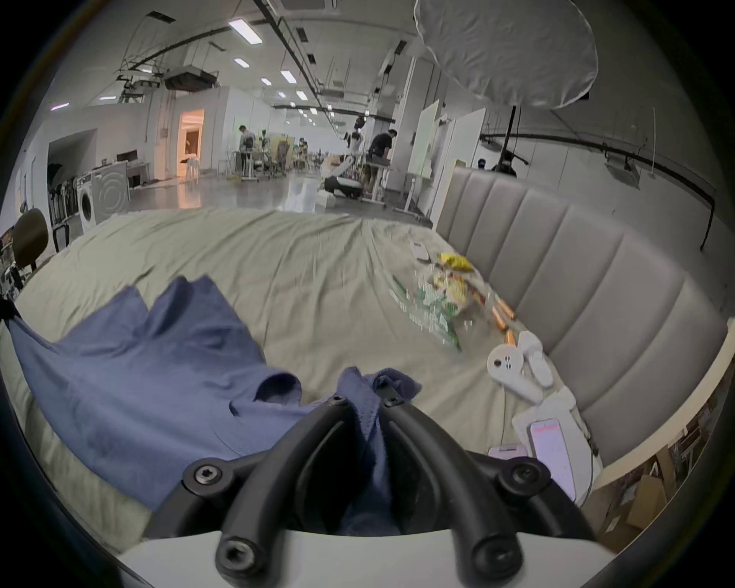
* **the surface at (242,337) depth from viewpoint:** 28.7 cm
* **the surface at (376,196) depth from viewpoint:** 383.0 cm
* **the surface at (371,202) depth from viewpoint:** 368.0 cm
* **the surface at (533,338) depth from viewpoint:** 35.0 cm
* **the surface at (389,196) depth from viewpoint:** 467.5 cm
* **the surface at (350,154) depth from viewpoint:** 328.4 cm
